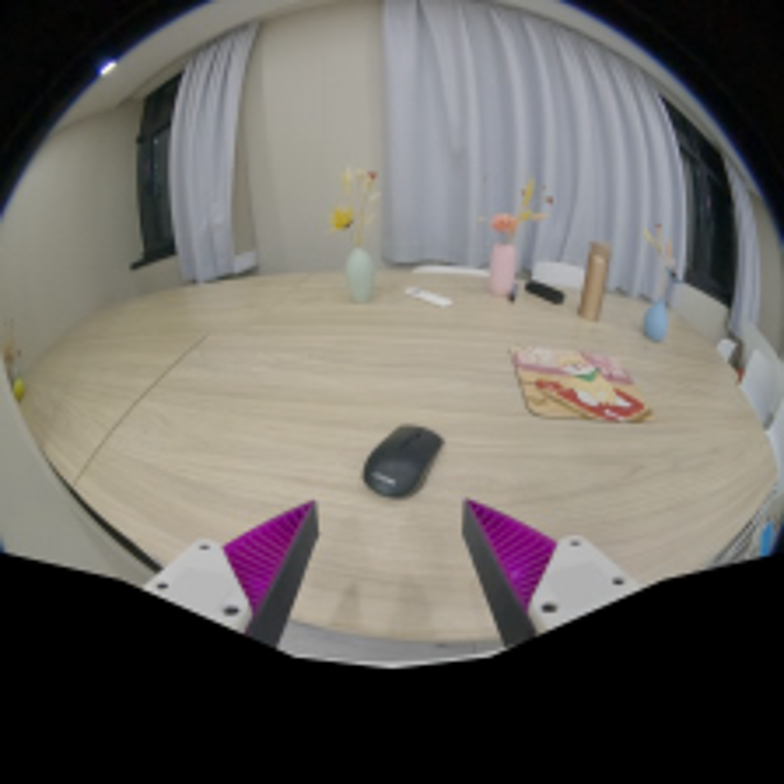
> Is the small black mouse near x=397, y=467 too wide for a parallel gripper with a 30 mm stroke? Return a boolean.
true
> For the small black mouse near x=397, y=467 to end up at the tall tan cylinder near x=596, y=264, does it shift right or left?
right
> To get the pale green vase near x=362, y=271 over to the small black mouse near x=397, y=467, would it have to move closer to the camera or farther from the camera?
closer
